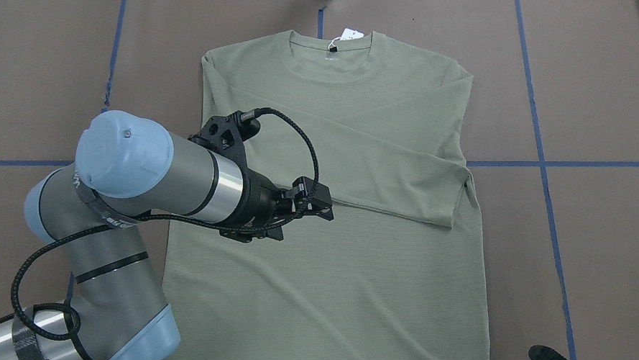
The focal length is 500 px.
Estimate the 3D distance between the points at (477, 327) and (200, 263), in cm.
45.6
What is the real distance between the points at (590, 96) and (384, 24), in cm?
42.0
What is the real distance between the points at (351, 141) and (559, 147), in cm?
37.9
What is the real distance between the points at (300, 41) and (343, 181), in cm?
31.1
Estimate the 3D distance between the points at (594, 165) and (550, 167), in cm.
7.9
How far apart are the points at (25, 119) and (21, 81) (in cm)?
8.2
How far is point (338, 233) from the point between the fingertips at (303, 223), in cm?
15.3
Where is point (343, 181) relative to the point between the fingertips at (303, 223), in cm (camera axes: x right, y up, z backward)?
6.1, 7.5, -17.5
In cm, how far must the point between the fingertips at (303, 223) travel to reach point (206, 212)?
20.5
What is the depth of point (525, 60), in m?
0.981
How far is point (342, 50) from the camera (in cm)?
97.9
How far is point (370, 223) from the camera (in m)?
0.859
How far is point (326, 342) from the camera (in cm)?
78.5
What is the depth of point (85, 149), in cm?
44.7
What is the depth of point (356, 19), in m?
1.020
